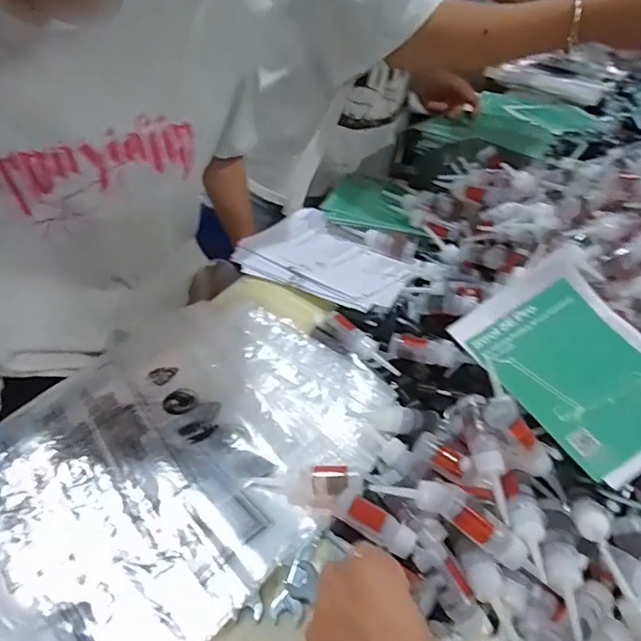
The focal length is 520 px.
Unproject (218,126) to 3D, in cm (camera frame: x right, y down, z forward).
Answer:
(-13.5, -25.7, 68.4)

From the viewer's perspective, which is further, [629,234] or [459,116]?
[459,116]

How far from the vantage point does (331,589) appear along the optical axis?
35.0 cm

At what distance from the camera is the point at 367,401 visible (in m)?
0.522

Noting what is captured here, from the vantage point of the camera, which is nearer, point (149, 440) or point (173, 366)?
point (149, 440)

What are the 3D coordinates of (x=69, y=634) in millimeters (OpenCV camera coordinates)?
(-184, 231, 379)

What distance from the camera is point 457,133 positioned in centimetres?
82.3

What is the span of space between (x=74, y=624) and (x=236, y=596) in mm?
119

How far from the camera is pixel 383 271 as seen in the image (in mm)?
704

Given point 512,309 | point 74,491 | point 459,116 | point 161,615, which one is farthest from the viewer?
point 459,116

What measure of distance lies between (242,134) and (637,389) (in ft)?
2.014

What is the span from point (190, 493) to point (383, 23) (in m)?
0.566

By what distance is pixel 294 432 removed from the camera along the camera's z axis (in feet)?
1.650

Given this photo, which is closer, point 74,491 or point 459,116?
point 74,491

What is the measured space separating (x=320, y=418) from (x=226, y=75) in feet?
1.462

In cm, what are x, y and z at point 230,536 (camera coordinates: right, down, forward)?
(-7.6, 18.2, 43.4)

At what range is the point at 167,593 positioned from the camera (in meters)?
0.405

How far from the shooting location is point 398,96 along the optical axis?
2.867ft

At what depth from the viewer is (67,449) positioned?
0.476 metres

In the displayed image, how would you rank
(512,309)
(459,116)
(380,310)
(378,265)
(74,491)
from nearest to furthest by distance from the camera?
1. (74,491)
2. (512,309)
3. (380,310)
4. (378,265)
5. (459,116)

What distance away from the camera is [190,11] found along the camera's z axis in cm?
58.4

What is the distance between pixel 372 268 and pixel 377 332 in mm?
125

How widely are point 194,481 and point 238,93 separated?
0.496 meters
